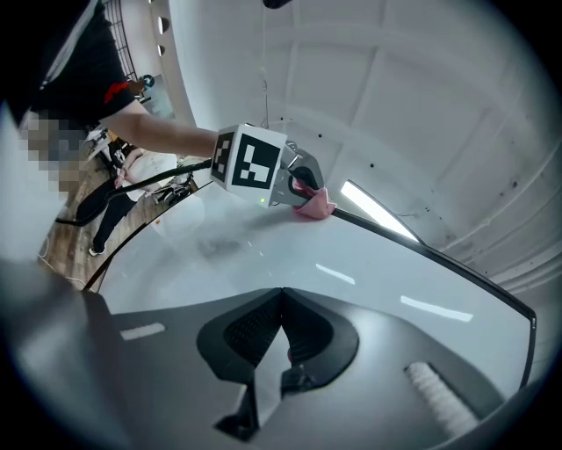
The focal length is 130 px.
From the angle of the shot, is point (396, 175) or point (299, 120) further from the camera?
point (299, 120)

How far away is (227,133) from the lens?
0.402 ft

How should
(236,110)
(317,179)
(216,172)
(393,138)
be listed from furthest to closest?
(236,110) > (393,138) > (317,179) > (216,172)

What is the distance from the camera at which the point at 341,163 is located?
6.804 feet

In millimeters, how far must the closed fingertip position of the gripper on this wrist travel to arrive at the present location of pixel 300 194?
159

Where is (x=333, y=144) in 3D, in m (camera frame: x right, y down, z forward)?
(0.877, -1.336, 1.960)

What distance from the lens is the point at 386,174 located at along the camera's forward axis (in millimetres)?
1552

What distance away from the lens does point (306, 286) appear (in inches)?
6.06

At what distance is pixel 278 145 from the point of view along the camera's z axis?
0.144m

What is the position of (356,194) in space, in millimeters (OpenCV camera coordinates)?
(814, -318, 1316)

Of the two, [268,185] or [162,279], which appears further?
[162,279]

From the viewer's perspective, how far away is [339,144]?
1.881 meters

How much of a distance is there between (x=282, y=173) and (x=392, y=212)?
238.5 centimetres

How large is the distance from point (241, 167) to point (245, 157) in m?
0.011

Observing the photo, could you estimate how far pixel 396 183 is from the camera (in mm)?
1498

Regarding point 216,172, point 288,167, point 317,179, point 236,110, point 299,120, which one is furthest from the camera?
point 236,110

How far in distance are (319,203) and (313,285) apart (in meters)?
0.136

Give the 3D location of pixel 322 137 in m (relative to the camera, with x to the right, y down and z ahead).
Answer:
(0.726, -1.510, 2.029)

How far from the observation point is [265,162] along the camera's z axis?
14.3 centimetres

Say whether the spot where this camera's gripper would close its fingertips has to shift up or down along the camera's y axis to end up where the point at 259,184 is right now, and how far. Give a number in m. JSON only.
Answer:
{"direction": "up", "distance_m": 0.100}

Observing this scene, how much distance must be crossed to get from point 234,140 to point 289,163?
0.289 feet

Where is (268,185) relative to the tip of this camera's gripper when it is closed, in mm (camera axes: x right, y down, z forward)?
(-9, -101, 53)

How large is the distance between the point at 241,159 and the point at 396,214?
2459 millimetres

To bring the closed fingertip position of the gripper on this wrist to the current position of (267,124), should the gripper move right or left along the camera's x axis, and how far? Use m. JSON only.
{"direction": "left", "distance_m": 0.222}

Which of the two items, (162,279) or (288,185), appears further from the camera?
(162,279)

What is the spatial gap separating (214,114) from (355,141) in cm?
316.4

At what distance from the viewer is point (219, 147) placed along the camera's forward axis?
0.137 meters
